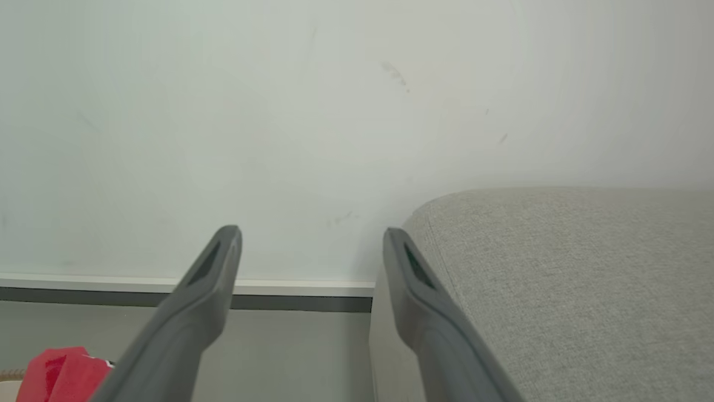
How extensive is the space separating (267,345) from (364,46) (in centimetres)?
49.3

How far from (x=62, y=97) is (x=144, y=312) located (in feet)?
1.31

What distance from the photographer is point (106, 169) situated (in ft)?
1.66

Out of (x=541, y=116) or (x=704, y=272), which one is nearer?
(x=704, y=272)

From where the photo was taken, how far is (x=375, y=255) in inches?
24.51

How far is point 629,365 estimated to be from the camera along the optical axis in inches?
8.38

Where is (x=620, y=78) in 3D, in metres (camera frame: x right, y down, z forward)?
(0.337, -0.158, 0.495)

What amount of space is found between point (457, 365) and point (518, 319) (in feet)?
0.70

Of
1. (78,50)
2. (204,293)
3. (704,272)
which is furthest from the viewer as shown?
(78,50)

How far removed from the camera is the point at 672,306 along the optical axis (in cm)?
24.4

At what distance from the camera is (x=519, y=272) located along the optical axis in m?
0.29

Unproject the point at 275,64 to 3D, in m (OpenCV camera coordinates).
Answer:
(-0.104, -0.174, 0.453)

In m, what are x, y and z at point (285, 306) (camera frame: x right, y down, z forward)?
(-0.136, 0.199, 0.664)

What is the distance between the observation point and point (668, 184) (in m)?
0.58

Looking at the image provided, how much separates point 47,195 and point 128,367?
0.65 meters

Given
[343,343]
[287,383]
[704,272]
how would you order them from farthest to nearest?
[343,343]
[287,383]
[704,272]

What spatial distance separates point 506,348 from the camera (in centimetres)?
24.0

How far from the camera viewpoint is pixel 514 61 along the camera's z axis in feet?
1.56

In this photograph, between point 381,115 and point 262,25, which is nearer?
point 262,25

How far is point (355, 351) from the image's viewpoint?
0.61 m

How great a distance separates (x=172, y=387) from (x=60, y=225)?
2.207ft

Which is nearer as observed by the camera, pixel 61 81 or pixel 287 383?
pixel 61 81

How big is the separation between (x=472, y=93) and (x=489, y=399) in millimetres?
482
